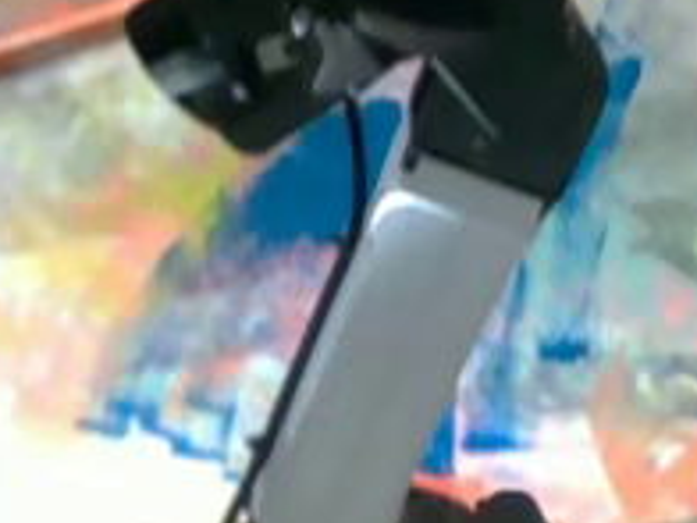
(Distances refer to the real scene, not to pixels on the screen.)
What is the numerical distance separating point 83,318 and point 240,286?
0.620ft

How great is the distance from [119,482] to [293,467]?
41.59 inches

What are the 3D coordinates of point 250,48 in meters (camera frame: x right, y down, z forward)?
(-0.027, -0.060, 0.325)

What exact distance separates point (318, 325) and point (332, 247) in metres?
0.852

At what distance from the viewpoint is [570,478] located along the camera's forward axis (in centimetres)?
147.1

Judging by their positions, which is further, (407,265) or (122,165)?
(122,165)

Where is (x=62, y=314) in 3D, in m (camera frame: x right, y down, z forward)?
(-0.326, 0.058, 1.376)

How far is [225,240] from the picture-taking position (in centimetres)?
131.7

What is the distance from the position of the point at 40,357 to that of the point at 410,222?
3.504 ft

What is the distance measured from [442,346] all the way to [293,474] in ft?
0.261

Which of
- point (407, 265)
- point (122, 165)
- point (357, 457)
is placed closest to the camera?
point (407, 265)

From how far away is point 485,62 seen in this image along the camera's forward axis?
0.374m

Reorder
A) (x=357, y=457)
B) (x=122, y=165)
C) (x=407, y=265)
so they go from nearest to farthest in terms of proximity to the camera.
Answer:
(x=407, y=265), (x=357, y=457), (x=122, y=165)

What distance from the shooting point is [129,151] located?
1284 millimetres

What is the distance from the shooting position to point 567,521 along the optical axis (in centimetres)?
149.7

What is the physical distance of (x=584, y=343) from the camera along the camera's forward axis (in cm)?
138.9

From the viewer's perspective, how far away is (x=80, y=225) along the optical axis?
4.357 ft

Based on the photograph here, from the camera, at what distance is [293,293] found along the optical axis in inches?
52.59

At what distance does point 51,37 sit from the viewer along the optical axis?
4.064 ft

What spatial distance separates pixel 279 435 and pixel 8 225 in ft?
3.115

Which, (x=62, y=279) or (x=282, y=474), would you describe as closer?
(x=282, y=474)

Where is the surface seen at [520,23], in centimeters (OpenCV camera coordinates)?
(4.8, -6.6, 31.2)

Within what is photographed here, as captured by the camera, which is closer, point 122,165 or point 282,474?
point 282,474
